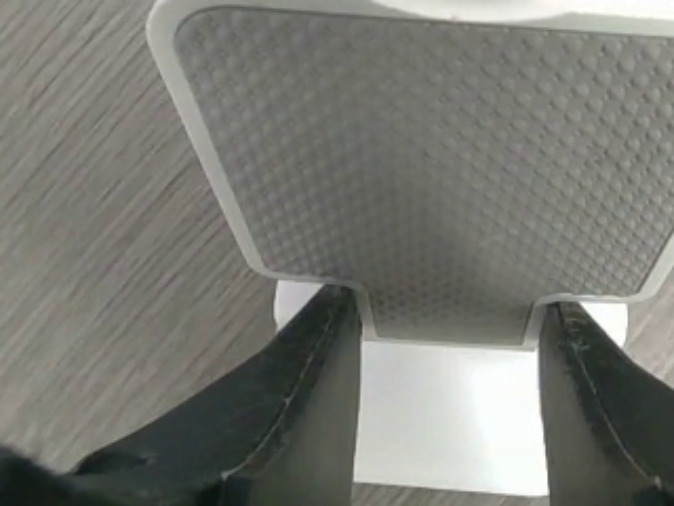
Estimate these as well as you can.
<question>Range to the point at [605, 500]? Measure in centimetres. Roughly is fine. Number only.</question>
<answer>8</answer>
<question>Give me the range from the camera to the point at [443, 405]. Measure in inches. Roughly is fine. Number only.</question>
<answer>8</answer>
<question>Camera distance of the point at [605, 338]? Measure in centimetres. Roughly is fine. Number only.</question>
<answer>11</answer>
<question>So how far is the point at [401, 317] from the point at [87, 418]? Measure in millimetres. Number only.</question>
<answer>104</answer>
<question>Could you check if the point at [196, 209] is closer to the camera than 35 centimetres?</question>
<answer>yes</answer>
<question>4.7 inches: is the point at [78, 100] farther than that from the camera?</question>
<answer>yes</answer>
